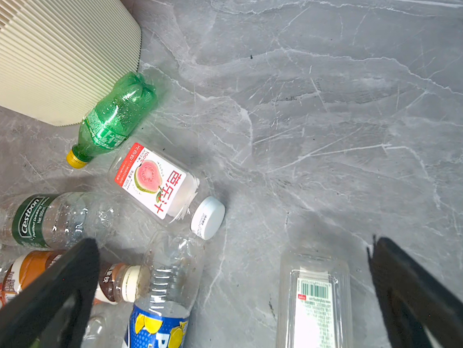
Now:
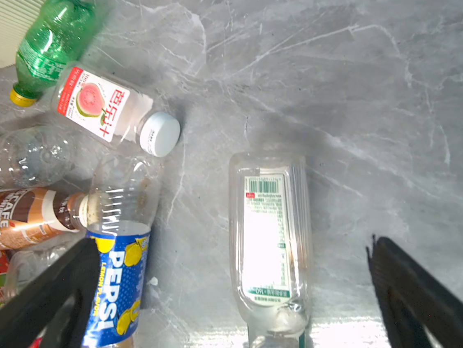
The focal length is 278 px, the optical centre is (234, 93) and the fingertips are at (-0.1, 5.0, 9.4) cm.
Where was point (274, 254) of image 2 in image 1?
out of view
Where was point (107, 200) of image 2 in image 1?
[156, 279]
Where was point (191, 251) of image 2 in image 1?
[226, 341]
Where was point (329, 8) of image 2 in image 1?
[364, 124]
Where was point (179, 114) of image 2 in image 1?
[223, 199]
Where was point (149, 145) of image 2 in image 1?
[199, 228]
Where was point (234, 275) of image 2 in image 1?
out of view
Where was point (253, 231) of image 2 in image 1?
[303, 333]
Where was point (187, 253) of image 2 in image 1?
[222, 344]
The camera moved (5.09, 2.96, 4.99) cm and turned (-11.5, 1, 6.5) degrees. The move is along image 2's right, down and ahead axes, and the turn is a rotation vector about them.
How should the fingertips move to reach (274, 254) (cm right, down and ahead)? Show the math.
In image 1: out of view, so can't triangulate
Depth by eye ≈ 18.0 cm
Right of the camera ≈ 2.6 cm
Down from the camera ≈ 9.7 cm
Offset = (right, down, depth) − fingertips = (2.6, 9.7, 18.0) − (-0.1, 5.0, 9.4) = (2.7, 4.7, 8.6) cm
If I closed now, would that point be between the fingertips? no
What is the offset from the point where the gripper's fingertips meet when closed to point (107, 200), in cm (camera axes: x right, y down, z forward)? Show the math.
In image 1: (156, 279)
Lens distortion: small
With the camera's turn undone = (156, 279) rotated by (11.5, -1, -6.5) degrees = (176, 214)
Disparity in x = 176 − 107 = 69 px
Pixels from centre = 176 − 234 = -58 px
Depth = (focal length × move right − pixels from centre × move ahead) / disparity = (278 × 5.09 − (-58) × 4.99) / 69 = (1415.02 − (-289.42)) / 69 = 1704.44 / 69 = 24.7 cm
Right of the camera ≈ -11.3 cm
Down from the camera ≈ 8.9 cm
Offset = (right, down, depth) − fingertips = (-11.3, 8.9, 24.7) − (-0.1, 5.0, 9.4) = (-11.2, 3.9, 15.3) cm
If I closed now, would that point be between the fingertips? no
